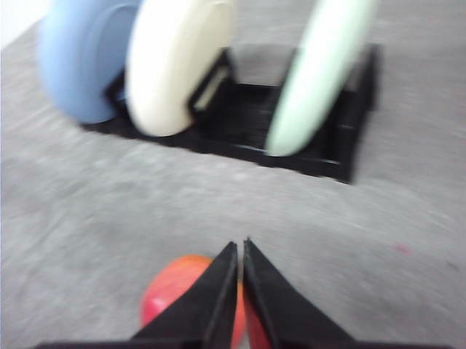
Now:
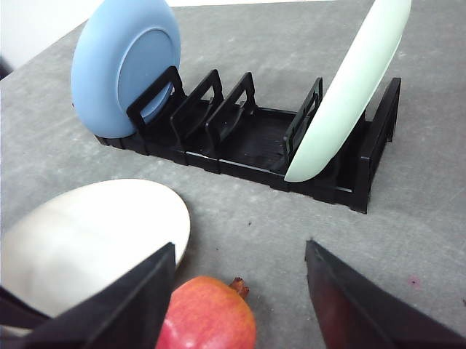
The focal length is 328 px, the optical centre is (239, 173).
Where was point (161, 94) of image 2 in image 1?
hidden
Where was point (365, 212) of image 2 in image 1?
[351, 183]
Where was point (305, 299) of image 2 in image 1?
[295, 272]
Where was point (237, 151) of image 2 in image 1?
[220, 129]
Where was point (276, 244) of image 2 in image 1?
[264, 220]
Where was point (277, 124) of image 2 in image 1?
[260, 100]
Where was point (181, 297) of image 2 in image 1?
[170, 275]
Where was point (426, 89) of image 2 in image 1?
[408, 56]
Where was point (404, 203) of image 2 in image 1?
[389, 172]
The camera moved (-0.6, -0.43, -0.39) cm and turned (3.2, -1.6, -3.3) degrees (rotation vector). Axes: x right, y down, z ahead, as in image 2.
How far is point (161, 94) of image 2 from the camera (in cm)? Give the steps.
Match in image 1: hidden, so can't triangulate
Depth ≈ 47.6 cm
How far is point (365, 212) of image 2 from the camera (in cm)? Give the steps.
Match in image 1: (351, 183)
Lens distortion: small
Without the rotation = (351, 183) rotated by (-3.2, 1.6, 3.3) degrees = (360, 208)
Shift in x = 360 - 365 = -5 px, too small to triangulate
Depth ≈ 32.7 cm
